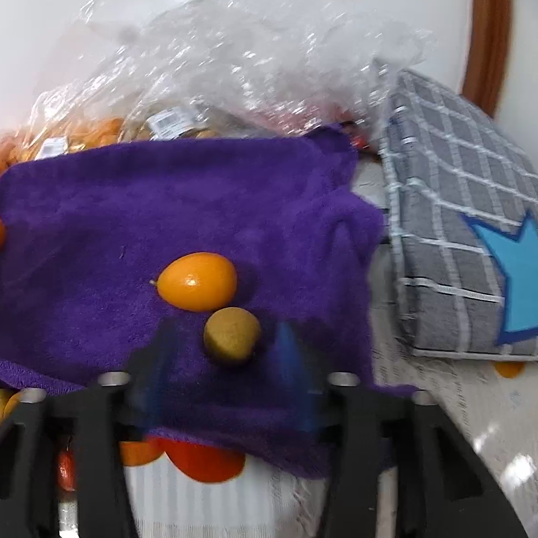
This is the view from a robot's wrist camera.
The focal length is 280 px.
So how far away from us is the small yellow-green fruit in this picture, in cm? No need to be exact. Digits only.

12

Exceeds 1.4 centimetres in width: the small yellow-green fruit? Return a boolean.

True

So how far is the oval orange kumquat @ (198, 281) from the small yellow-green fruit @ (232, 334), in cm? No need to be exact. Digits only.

3

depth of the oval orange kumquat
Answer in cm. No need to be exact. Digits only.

14

